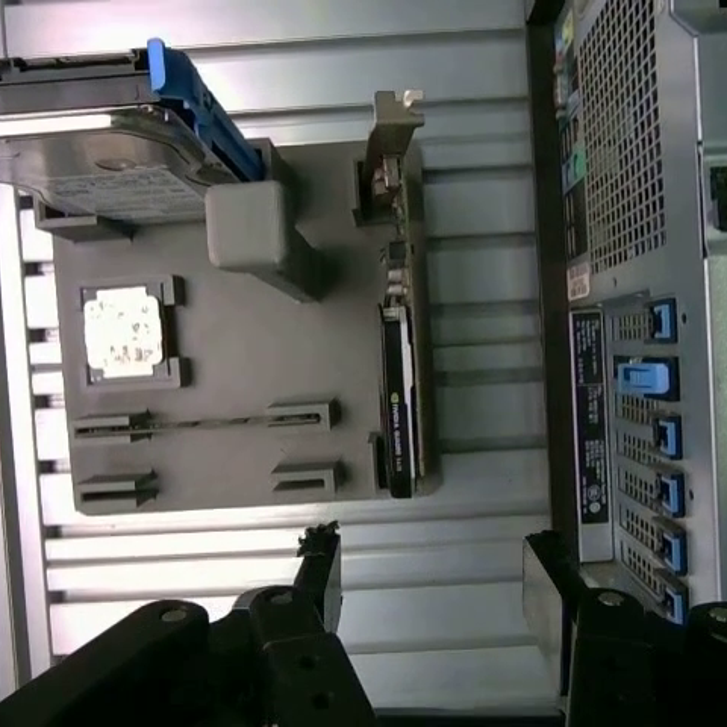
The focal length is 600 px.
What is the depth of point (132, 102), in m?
0.197
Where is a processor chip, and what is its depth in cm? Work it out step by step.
Pixel: (123, 317)
Opposite edges: (119, 287), (127, 378)
Apparent size = √((127 - 119)² + (378 - 287)²) = 91 px
Physical size ≈ 5.1 cm
Distance from the camera = focal length · physical size / apparent size = 600 · 5.1 / 91 = 33.6 cm
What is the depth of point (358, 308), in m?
0.346
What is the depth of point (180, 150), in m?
0.228
